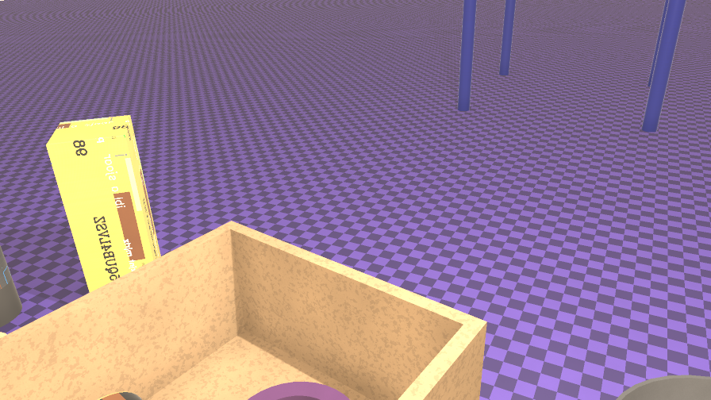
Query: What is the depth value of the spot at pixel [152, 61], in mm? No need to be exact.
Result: roughly 1848 mm
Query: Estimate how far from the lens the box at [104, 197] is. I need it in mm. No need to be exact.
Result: roughly 533 mm
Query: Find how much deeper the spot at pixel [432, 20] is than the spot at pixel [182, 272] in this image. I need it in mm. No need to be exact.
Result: roughly 2119 mm
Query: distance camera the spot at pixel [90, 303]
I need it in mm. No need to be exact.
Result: roughly 399 mm
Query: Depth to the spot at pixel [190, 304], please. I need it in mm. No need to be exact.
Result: roughly 478 mm
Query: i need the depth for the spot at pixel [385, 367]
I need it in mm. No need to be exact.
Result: roughly 431 mm
